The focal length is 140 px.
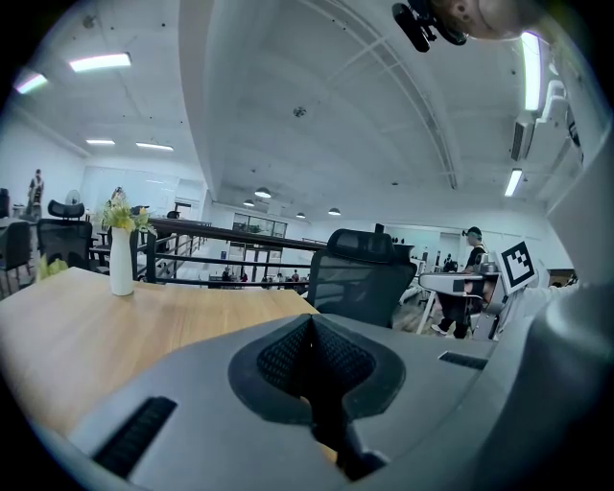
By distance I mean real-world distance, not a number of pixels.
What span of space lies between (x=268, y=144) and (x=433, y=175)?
460.8cm

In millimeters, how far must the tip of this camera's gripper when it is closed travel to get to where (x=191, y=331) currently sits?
416

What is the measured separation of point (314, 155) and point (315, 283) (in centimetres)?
379.1

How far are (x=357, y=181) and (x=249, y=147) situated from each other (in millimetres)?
3478

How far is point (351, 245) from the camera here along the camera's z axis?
2.542ft

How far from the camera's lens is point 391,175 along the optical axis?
369.2cm

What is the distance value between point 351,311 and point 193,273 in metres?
2.749

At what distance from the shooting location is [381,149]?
283.1cm

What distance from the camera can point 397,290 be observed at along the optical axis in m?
0.591

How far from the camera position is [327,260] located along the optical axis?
0.810 metres

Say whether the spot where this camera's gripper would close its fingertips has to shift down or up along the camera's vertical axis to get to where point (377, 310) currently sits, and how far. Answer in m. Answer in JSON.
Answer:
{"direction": "down", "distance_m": 0.257}

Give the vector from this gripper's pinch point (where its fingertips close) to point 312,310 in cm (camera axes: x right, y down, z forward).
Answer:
(1.2, 23.4, 48.1)

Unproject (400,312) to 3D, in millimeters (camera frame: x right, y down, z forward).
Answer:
(1707, 1262, 2255)

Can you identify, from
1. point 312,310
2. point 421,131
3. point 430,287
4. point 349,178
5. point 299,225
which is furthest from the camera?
point 299,225

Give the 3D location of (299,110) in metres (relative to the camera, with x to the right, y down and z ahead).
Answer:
(-0.113, -1.915, 1.645)

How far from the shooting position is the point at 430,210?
3.831 meters

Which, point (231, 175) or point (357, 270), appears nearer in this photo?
point (357, 270)

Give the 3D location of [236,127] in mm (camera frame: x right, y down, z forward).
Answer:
(-1614, -2654, 2561)

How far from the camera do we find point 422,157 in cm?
262.5

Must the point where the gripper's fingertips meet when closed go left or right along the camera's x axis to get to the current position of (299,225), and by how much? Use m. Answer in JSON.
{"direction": "left", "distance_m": 0.386}

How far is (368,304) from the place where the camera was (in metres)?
0.632

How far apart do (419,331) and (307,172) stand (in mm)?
4835

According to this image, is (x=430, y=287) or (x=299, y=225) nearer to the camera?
(x=430, y=287)

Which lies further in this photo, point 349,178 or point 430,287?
point 349,178

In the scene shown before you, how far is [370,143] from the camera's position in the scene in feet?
8.977

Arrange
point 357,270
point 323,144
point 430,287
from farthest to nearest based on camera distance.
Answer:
point 323,144, point 357,270, point 430,287

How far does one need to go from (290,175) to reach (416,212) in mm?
4550
